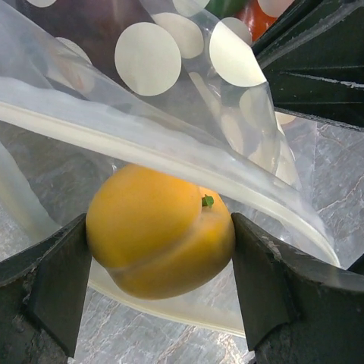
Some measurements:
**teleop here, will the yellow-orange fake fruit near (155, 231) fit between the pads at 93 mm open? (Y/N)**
Y

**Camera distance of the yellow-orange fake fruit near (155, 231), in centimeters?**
11.1 cm

